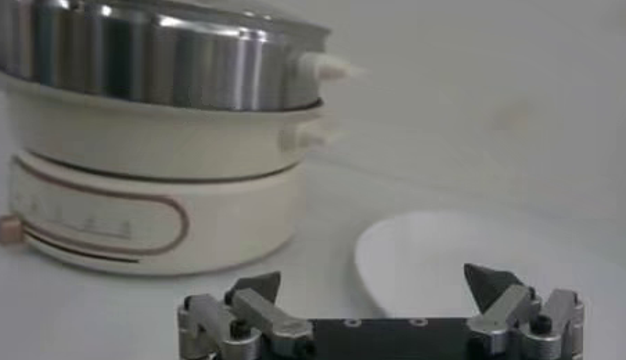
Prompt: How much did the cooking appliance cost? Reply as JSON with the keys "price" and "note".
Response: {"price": null, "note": "The price can't be told from the photo."}

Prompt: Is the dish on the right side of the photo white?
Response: Yes, the dish on the right is white.

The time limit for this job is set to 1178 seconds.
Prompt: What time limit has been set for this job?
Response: 1178 seconds

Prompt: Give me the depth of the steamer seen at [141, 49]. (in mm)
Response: From the lens, the steamer seen at [141, 49] is about 331 mm away.

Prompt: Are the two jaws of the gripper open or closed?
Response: The gripper's jaws are open, with a wide gap between them.

